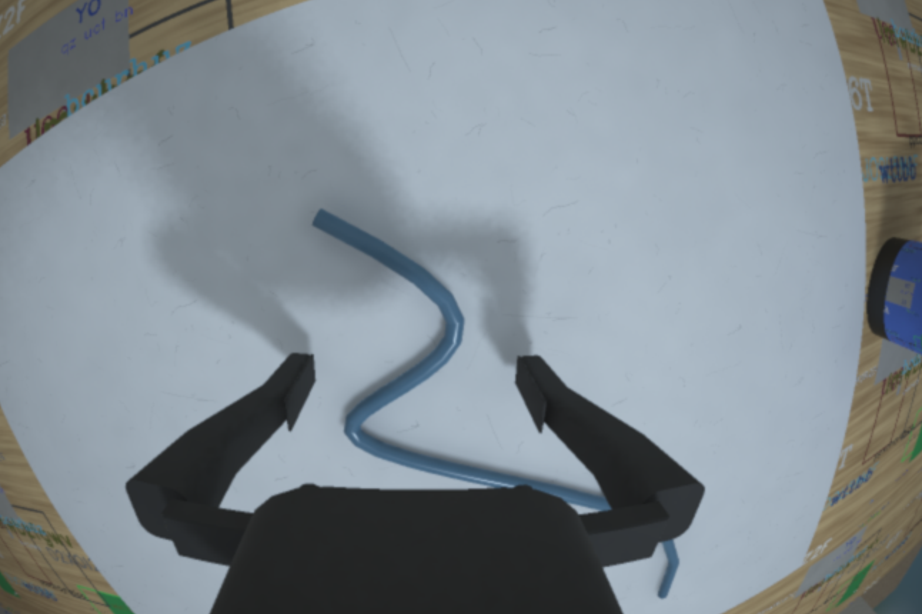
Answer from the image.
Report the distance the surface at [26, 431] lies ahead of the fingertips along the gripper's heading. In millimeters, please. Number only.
11
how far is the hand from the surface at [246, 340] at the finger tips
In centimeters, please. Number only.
6.8
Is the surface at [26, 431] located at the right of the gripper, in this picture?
nope
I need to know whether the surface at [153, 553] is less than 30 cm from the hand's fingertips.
yep
